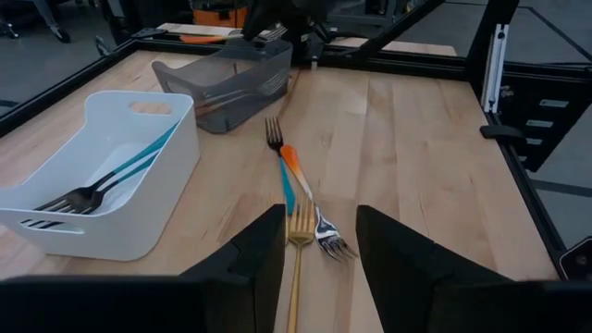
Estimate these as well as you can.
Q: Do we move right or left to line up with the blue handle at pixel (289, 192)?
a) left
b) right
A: a)
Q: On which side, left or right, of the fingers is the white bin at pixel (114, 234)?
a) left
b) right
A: a)
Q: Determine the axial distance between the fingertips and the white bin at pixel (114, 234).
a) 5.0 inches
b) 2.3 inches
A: a)
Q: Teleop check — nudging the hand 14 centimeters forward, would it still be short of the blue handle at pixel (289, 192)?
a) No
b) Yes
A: b)
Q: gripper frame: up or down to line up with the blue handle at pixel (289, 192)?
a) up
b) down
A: b)
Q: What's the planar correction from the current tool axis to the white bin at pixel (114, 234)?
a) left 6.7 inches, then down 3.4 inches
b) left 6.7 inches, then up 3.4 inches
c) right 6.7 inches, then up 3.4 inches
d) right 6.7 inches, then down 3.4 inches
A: a)
